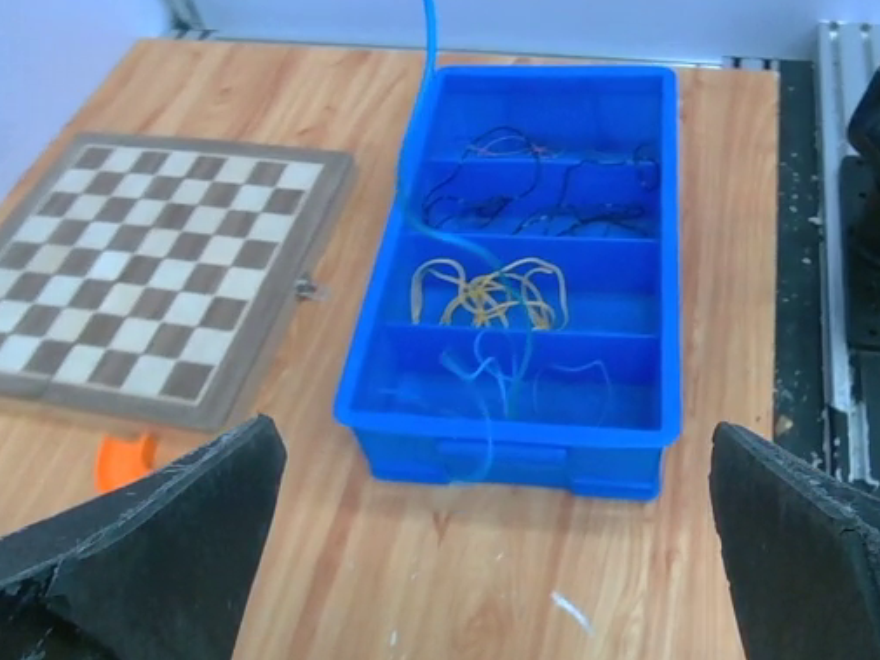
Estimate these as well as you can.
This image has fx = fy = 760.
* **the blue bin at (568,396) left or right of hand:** Right.
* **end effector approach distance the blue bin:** 22.1 centimeters.
